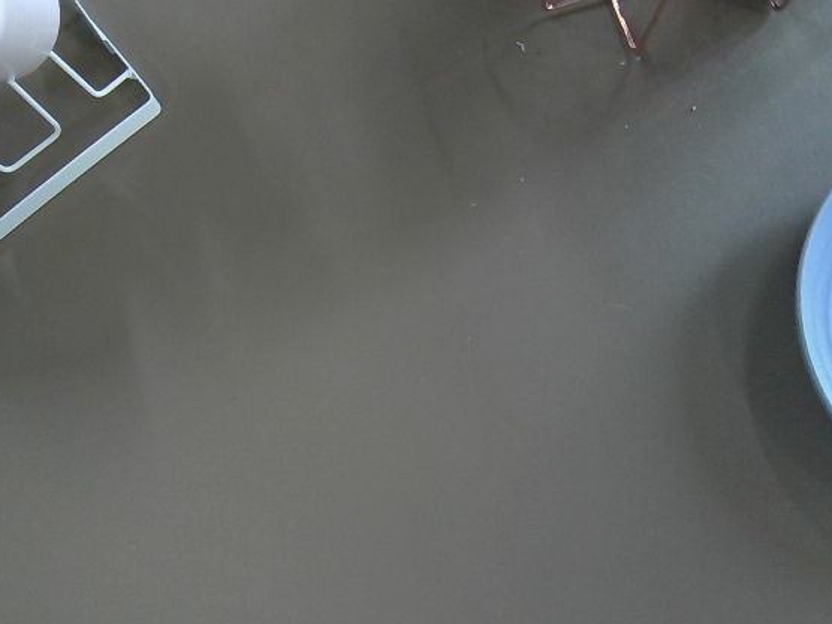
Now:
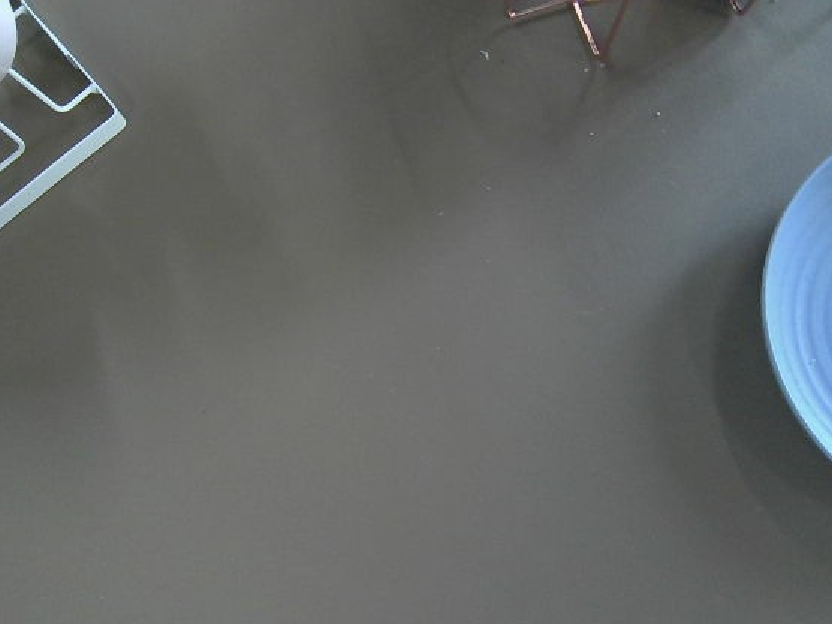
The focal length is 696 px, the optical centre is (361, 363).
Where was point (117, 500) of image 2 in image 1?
[147, 483]
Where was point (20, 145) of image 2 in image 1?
[56, 129]
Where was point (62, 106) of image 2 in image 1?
[98, 91]
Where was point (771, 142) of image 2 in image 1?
[807, 139]
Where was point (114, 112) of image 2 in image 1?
[149, 98]
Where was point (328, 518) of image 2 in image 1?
[358, 505]
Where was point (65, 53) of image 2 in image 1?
[102, 38]
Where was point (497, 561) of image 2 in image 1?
[527, 551]
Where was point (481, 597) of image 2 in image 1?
[510, 587]
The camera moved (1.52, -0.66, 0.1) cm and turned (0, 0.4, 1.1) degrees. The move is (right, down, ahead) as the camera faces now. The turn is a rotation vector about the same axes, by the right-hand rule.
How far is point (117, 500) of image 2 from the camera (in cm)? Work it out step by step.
In image 1: (147, 483)
Lens distortion: small
Corrected for the turn = (147, 483) rotated by (0, -0.4, -1.1) degrees = (144, 487)
Disparity in x = 144 − 117 = 27 px
Pixels from centre = 144 − 361 = -217 px
Depth = (focal length × move right − pixels from centre × move ahead) ÷ disparity = (696 × 1.52 − (-217) × 0.1) ÷ 27 = (1057.92 − (-21.7)) ÷ 27 = 1079.62 ÷ 27 = 40.0 cm
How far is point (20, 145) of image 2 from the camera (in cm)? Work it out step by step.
In image 1: (56, 129)
Lens distortion: small
Corrected for the turn = (56, 129) rotated by (0, -0.4, -1.1) degrees = (46, 134)
Disparity in x = 46 − 20 = 26 px
Pixels from centre = 46 − 361 = -315 px
Depth = (focal length × move right − pixels from centre × move ahead) ÷ disparity = (696 × 1.52 − (-315) × 0.1) ÷ 26 = (1057.92 − (-31.5)) ÷ 26 = 1089.42 ÷ 26 = 41.9 cm
